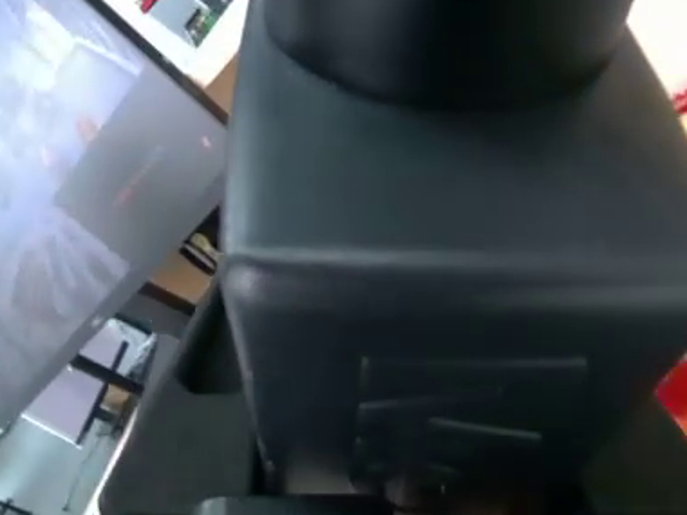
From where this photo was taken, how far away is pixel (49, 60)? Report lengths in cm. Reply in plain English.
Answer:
It's 42.4 cm away.
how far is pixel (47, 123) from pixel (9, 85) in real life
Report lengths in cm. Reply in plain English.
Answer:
Roughly 3.8 cm.
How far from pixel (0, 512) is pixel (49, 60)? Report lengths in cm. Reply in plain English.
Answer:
roughly 418.0 cm
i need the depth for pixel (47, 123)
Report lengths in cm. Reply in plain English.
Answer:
It's roughly 45.4 cm from the lens.
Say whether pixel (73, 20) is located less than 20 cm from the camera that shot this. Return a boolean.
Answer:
false
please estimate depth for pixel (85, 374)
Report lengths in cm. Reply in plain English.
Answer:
Depth: 103.1 cm.
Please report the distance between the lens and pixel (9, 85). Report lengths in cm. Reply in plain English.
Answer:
That's 44.4 cm.
